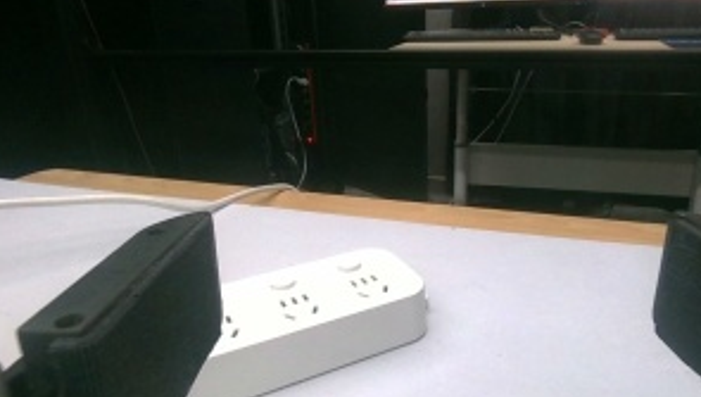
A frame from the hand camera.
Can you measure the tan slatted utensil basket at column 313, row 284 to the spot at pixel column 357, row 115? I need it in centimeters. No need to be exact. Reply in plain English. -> I can't answer that: there isn't a tan slatted utensil basket in the photo.
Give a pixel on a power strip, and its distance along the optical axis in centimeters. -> column 319, row 319, 27cm
